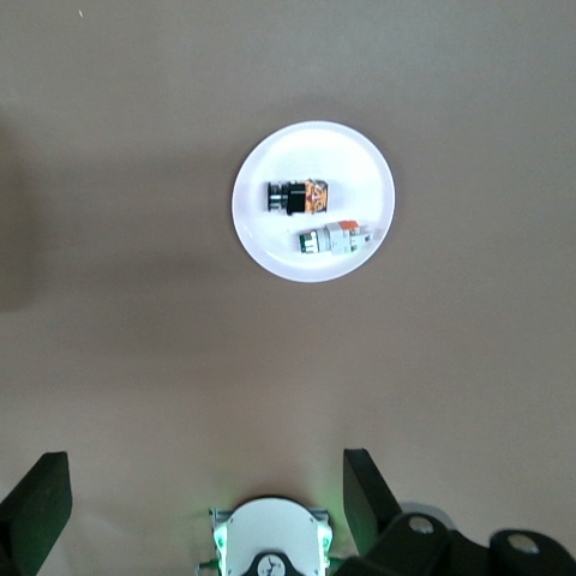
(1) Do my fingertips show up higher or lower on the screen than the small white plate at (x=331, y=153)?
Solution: lower
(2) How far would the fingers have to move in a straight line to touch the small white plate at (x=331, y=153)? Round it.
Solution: 0.43 metres
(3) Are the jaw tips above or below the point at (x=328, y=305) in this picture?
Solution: below
